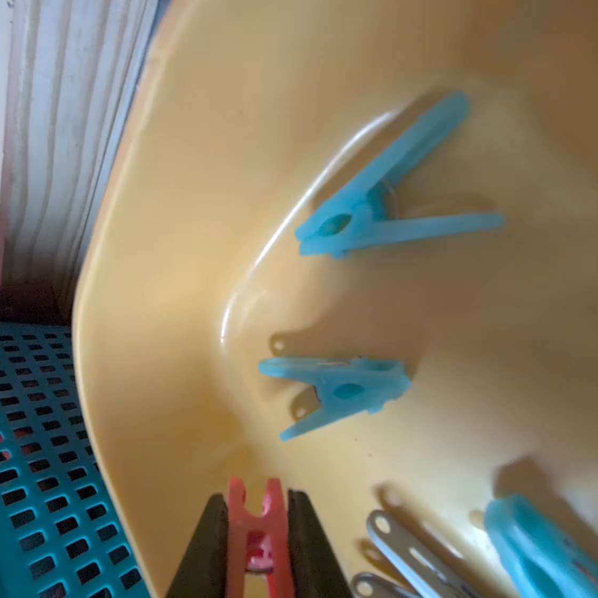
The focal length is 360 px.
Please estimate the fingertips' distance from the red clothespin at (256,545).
1.4 centimetres.
